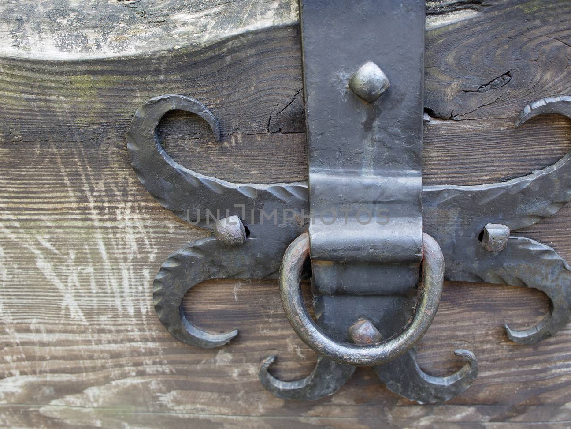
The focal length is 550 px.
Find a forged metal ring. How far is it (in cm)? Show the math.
Position in the image: (353, 349)
Edges: (283, 307), (437, 308)
Apparent size = √((437 − 283)² + (308 − 307)²) = 154 px
True size ≈ 8.1 cm
Distance from the camera = focal length × true size / apparent size = 550 × 8.1 / 154 = 28.9 cm
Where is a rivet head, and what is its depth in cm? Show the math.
Position in the image: (369, 82)
Edges: (348, 88), (386, 77)
Apparent size = √((386 − 348)² + (88 − 77)²) = 40 px
True size ≈ 2.0 cm
Distance from the camera = focal length × true size / apparent size = 550 × 2.0 / 40 = 27.5 cm
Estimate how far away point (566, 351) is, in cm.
35.0
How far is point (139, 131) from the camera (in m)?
0.313
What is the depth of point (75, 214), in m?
0.339
